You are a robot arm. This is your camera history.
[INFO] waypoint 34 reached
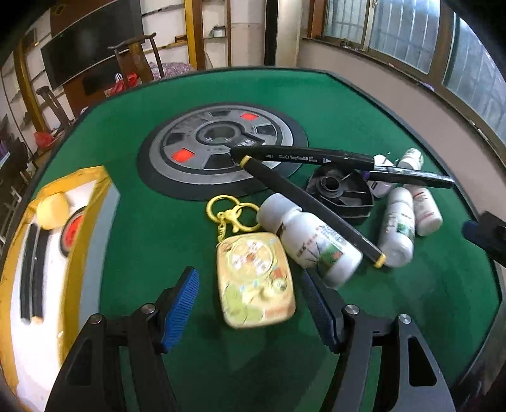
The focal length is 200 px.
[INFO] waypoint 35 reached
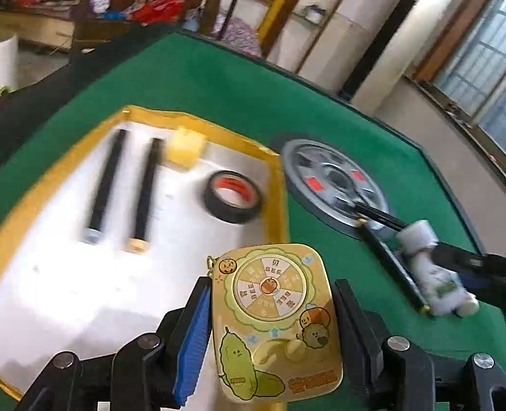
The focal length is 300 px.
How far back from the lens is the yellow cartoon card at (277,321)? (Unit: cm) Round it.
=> 10 centimetres
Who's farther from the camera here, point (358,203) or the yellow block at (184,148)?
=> point (358,203)
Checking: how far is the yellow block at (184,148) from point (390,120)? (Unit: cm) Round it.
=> 216 centimetres
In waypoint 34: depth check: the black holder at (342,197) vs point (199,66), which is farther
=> point (199,66)
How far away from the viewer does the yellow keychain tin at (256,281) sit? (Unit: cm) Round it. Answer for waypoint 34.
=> 12 centimetres
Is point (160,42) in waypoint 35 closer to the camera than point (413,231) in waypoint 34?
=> no
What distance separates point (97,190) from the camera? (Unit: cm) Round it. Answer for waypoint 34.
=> 14 centimetres
